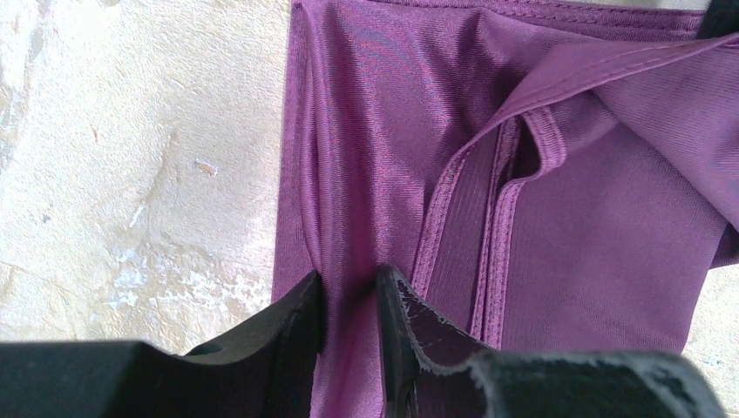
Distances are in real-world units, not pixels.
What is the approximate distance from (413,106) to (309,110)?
0.037 m

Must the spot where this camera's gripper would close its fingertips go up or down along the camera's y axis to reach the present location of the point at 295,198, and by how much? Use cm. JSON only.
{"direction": "up", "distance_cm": 3.1}

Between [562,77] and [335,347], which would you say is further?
[335,347]

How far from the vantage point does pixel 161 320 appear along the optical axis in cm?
16.2

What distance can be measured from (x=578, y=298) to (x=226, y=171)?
14.7cm

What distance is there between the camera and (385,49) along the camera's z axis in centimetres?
12.9

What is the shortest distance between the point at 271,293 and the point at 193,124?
7.3 centimetres

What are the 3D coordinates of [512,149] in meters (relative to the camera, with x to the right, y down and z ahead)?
(0.049, -0.023, 0.134)

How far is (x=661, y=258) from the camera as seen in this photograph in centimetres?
14.0

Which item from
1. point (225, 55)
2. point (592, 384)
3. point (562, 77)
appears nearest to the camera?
point (592, 384)

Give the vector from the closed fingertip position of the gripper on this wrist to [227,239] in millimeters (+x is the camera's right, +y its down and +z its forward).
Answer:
(-52, -14, 4)

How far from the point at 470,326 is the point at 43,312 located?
7.27 inches

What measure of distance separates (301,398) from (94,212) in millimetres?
125

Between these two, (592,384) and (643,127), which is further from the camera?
(643,127)

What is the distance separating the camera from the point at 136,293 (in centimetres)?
15.9

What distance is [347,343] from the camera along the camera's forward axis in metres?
0.150

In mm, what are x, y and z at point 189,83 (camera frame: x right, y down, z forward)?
(-69, -48, 139)

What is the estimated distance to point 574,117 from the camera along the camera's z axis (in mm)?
132

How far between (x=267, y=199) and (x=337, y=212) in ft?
0.103

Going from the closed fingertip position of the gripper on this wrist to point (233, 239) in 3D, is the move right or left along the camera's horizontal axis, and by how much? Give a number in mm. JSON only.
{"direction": "left", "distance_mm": 50}

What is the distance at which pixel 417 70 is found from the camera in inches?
5.12

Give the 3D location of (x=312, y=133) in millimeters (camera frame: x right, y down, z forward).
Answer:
(-23, -29, 136)

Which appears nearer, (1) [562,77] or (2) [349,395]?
(1) [562,77]

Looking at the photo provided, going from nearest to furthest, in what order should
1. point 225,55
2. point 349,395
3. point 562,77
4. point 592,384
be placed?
point 592,384, point 562,77, point 225,55, point 349,395

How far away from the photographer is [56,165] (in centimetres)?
14.8

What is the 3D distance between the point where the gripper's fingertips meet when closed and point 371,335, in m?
0.026

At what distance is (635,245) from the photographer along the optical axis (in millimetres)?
140
